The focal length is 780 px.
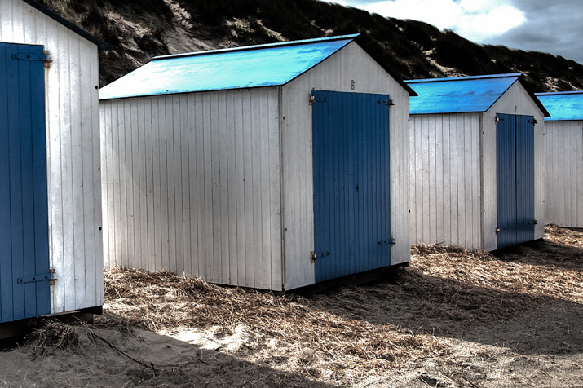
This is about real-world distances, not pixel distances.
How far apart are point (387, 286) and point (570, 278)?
313cm

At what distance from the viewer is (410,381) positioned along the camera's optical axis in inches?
259

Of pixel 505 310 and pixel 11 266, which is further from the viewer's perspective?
pixel 505 310

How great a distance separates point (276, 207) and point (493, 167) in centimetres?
574

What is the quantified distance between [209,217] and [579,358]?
4552 millimetres

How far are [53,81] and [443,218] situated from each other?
28.0 ft

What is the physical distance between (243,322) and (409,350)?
5.66ft

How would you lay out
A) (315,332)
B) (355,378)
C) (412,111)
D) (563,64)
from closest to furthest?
(355,378)
(315,332)
(412,111)
(563,64)

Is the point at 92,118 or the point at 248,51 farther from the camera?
the point at 248,51

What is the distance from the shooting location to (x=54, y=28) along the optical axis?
23.5 ft

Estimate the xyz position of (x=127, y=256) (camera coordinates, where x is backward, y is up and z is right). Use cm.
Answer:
(-1083, -87, -230)

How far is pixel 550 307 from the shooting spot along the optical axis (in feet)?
32.6

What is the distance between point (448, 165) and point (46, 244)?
8.41 m

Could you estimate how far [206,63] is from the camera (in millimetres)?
11208

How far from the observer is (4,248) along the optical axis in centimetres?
678

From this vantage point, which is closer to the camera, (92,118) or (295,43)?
(92,118)

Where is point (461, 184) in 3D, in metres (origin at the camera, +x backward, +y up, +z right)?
(-13.70, 0.18, 2.91)

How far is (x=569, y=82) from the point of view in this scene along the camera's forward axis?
56.3 m

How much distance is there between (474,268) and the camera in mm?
12339

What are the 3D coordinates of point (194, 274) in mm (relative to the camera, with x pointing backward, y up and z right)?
(-10154, -1034, -1271)

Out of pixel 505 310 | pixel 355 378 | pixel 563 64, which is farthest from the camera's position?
pixel 563 64

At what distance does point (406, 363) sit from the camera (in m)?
7.16

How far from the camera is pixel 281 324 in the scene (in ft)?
27.2
